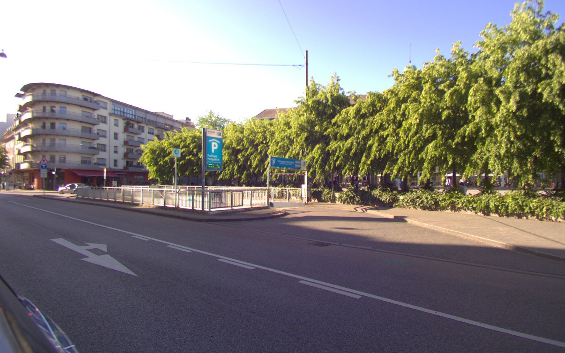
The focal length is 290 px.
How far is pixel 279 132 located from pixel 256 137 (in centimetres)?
364

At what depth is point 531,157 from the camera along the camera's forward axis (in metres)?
10.6

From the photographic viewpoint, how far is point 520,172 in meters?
11.4

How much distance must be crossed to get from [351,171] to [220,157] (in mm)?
8066

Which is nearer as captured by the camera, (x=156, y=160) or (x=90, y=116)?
(x=156, y=160)

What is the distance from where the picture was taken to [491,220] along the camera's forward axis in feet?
35.5

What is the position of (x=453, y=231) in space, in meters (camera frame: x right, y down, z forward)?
(5.37, 1.68, 8.99)

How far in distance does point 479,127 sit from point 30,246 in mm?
15060

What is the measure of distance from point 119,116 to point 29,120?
593 inches

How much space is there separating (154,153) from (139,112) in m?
39.5

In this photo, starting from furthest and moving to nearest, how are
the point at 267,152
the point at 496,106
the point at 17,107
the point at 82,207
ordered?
the point at 17,107, the point at 267,152, the point at 82,207, the point at 496,106

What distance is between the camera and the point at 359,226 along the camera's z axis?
34.5 feet

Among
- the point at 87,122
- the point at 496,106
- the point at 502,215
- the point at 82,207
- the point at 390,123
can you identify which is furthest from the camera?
the point at 87,122

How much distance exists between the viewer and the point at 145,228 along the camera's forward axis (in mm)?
10018

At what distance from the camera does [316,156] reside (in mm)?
18818

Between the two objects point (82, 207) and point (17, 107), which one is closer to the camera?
point (82, 207)

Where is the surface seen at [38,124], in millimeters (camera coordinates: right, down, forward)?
(-42333, -8736, 51769)

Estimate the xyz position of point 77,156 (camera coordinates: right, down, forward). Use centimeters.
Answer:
(-3678, -341, 5382)

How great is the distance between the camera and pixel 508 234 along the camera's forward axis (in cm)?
837

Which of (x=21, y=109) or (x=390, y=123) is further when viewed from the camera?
(x=21, y=109)

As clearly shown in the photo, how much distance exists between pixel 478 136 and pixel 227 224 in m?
11.4

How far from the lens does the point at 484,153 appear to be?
11.9 metres

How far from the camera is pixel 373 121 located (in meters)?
15.0
